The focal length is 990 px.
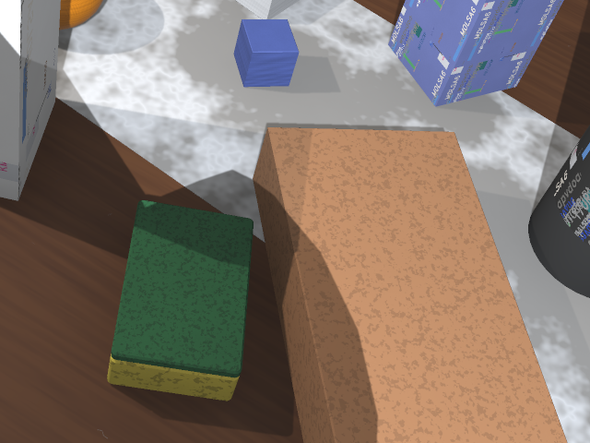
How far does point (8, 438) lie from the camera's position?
1.589 feet

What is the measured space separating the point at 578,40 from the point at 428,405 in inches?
16.43

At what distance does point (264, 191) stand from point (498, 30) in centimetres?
20.3

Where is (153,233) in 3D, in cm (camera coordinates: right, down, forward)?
(-7.8, 0.6, 54.2)

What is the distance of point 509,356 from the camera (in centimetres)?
52.3

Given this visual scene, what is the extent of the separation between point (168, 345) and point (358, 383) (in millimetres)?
98

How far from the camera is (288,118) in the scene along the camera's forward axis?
2.186 ft

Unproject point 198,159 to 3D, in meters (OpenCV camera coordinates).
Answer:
(-0.061, -0.040, 0.626)

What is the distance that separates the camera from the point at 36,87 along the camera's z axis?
0.55 meters

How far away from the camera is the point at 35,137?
58.4cm

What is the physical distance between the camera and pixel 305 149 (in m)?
0.58

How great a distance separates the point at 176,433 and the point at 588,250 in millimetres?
273

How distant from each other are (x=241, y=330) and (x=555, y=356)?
200 mm

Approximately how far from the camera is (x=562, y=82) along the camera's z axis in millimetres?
758

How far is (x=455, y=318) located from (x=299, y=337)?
85mm

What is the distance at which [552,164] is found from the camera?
0.70 meters

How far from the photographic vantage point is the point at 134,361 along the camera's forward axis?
495 millimetres

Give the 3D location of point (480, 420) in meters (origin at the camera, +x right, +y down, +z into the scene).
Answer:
(0.093, 0.099, 0.495)
